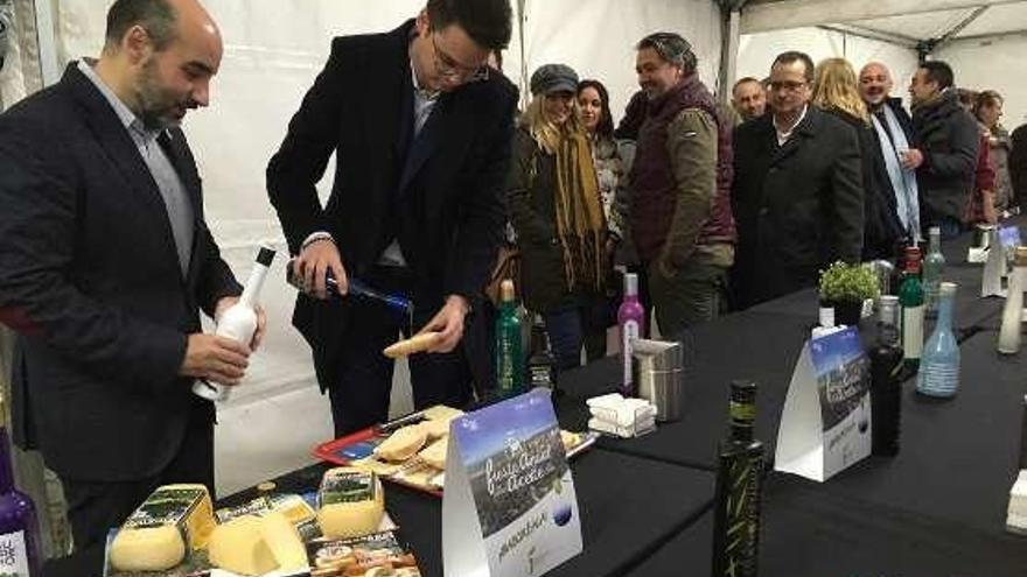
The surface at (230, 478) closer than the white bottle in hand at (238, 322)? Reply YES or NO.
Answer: NO
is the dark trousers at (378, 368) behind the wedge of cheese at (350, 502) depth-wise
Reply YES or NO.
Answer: YES
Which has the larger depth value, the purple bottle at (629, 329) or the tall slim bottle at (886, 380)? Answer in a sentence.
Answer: Comparing the purple bottle at (629, 329) with the tall slim bottle at (886, 380), the object at greater depth is the purple bottle.
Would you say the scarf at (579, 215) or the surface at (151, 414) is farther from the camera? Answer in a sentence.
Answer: Out of the scarf at (579, 215) and the surface at (151, 414), the one further from the camera is the scarf at (579, 215).
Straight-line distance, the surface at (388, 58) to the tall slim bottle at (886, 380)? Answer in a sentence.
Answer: In the real scene, the surface at (388, 58) and the tall slim bottle at (886, 380) are separated by 1.34 m, point to point.
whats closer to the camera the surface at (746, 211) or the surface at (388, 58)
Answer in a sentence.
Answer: Between the surface at (746, 211) and the surface at (388, 58), the lens is nearest to the surface at (388, 58).
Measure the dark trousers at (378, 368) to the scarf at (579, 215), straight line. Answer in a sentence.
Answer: The actual distance between the dark trousers at (378, 368) and the scarf at (579, 215) is close to 1.82 m.
